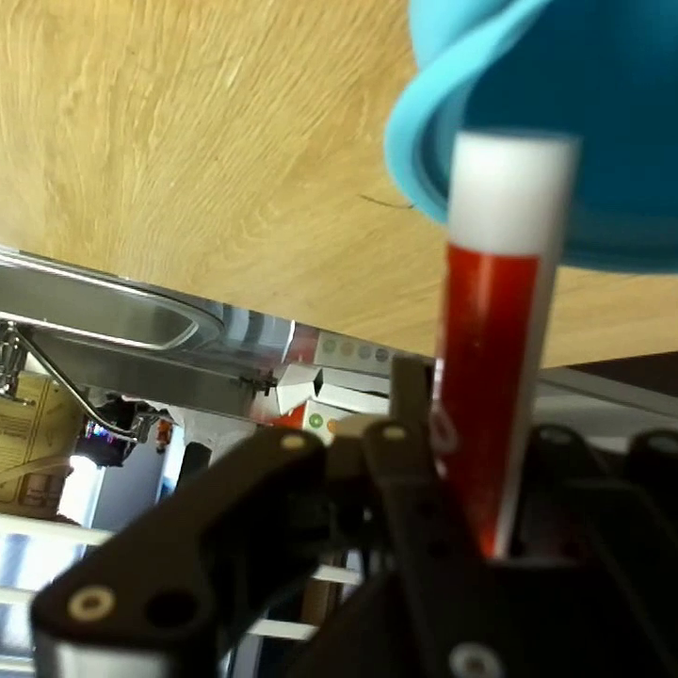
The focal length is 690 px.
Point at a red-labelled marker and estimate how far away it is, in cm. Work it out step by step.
Pixel: (511, 168)
Edge pixels: (441, 335), (541, 349)
Size in pixels = sqrt((541 - 441)^2 + (349 - 335)^2) = 101 px
Physical size: about 1.6 cm
Distance from the camera = focal length * physical size / size in pixels = 690 * 1.6 / 101 = 10.9 cm
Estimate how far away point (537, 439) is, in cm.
12.7
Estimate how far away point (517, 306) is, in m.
0.11
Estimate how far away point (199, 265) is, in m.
0.48
